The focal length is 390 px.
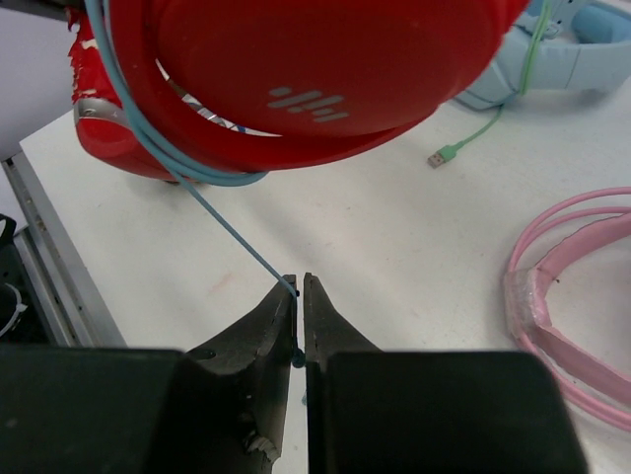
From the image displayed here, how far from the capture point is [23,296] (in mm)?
397

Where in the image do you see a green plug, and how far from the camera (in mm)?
(444, 157), 396 mm

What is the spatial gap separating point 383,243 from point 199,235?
0.19 meters

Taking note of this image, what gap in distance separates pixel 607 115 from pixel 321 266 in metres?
0.34

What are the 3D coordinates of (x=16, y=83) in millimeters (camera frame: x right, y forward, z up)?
(-417, 531, 221)

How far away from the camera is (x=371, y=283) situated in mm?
345

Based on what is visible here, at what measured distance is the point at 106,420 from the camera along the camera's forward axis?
3.1 cm

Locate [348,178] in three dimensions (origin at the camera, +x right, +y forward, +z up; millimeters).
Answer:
(35, 411, 68)

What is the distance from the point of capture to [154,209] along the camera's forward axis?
1.430 ft

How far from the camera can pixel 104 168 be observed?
0.49m

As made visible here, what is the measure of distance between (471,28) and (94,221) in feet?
1.55

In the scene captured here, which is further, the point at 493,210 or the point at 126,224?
the point at 126,224

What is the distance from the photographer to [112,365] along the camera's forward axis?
33mm

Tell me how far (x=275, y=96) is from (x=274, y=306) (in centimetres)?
5.8

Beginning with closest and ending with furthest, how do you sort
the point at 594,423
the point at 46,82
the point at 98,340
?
the point at 594,423 < the point at 98,340 < the point at 46,82

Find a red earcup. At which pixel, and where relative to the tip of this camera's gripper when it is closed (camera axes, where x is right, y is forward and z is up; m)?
[315, 69], offset (0.006, -0.077, 0.049)

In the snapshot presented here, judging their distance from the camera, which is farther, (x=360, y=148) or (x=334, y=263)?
(x=334, y=263)

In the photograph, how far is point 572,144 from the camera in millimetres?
384

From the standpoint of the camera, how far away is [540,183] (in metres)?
0.37
